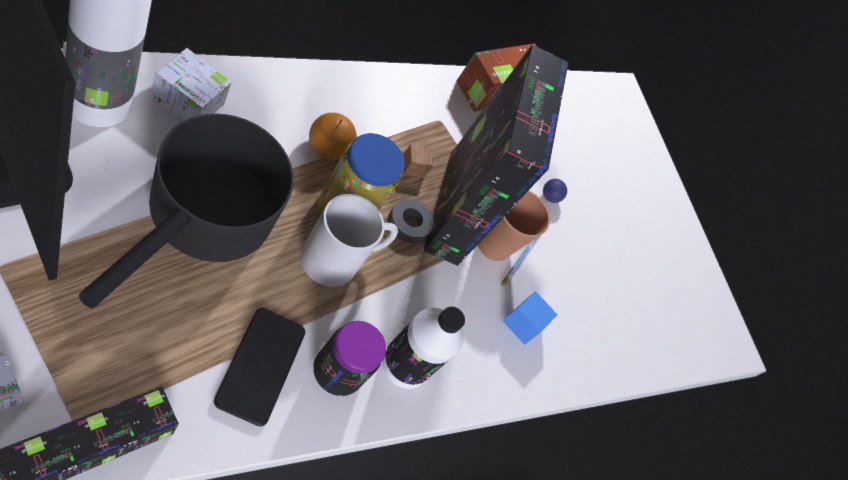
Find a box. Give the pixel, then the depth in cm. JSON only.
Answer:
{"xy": [499, 156], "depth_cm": 104.7}

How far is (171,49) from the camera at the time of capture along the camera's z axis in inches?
94.60

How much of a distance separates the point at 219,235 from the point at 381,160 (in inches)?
9.00

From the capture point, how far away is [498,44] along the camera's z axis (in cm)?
296.3

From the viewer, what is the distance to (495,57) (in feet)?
4.542

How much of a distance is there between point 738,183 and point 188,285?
2.529 meters

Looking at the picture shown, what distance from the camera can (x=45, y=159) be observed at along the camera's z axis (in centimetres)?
74.0

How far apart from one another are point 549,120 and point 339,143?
1.007 feet

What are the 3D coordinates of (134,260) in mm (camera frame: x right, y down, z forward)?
(-320, 23, 935)

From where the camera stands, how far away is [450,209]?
3.871ft

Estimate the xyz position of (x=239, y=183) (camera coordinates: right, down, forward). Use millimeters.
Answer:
(-254, -78, 1163)

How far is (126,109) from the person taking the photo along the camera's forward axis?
3.702ft

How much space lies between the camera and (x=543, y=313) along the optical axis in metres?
1.208

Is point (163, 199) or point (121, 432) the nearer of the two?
point (121, 432)

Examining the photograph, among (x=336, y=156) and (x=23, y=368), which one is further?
(x=336, y=156)

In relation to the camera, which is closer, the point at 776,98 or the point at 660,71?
the point at 660,71

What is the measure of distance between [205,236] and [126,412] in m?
0.231

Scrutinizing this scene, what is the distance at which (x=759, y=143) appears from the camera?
3286 mm
